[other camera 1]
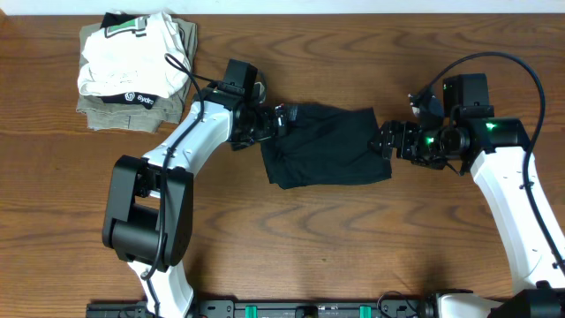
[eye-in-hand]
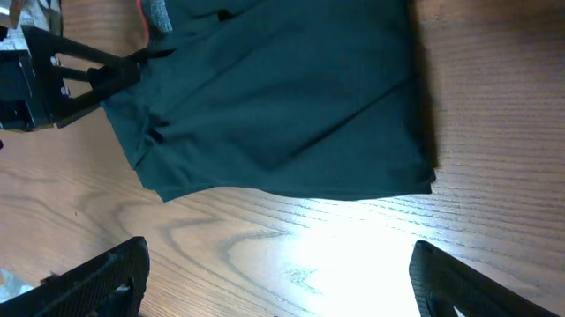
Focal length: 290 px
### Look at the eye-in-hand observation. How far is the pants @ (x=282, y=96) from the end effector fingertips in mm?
177

